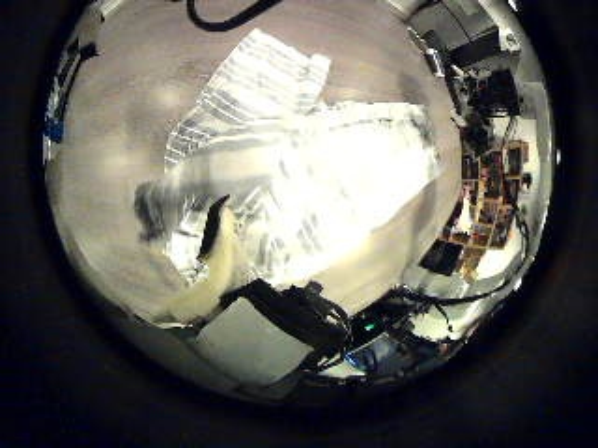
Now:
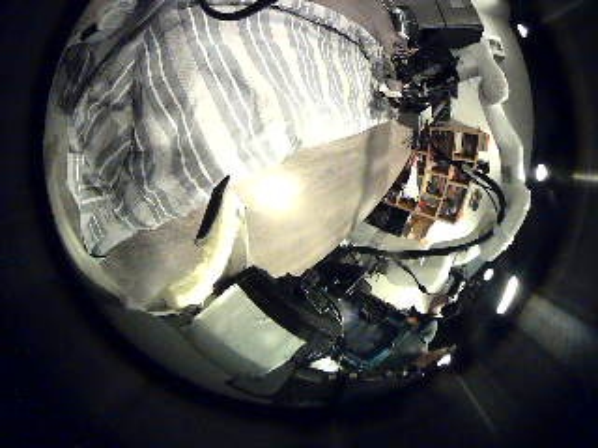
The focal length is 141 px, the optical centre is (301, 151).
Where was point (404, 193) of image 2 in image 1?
[457, 228]
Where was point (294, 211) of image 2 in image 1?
[363, 264]
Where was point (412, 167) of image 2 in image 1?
[464, 199]
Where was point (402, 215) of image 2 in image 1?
[455, 251]
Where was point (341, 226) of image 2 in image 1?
[396, 272]
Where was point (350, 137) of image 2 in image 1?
[407, 200]
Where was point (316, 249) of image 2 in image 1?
[374, 291]
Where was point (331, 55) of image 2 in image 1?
[391, 139]
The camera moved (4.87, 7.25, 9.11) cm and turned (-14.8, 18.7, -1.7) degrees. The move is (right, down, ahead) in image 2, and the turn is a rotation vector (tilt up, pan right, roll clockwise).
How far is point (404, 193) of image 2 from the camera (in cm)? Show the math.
In image 1: (457, 228)
Lens distortion: too large to triangulate
Depth by eye ≈ 136.9 cm
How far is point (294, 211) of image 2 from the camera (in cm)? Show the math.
In image 1: (363, 264)
Lens distortion: too large to triangulate
Depth by eye ≈ 22.8 cm
